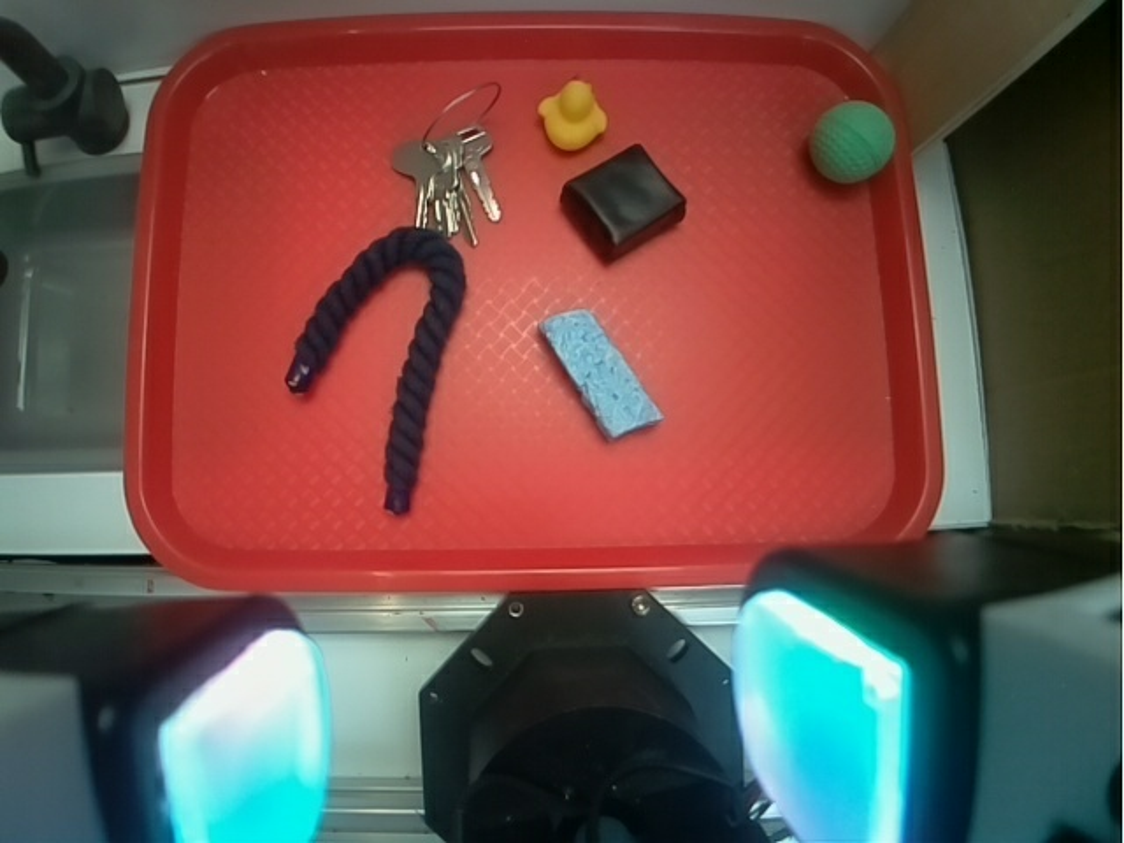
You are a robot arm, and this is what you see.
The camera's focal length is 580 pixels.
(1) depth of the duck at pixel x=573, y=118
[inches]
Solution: 11.5 inches
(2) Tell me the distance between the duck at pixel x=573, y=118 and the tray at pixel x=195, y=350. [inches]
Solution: 9.0 inches
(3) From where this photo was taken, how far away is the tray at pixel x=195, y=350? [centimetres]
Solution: 29.5 centimetres
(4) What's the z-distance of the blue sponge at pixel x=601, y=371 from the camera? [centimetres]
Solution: 27.6 centimetres
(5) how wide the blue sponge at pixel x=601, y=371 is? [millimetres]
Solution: 28 millimetres
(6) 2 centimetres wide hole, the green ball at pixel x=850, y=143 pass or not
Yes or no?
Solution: no
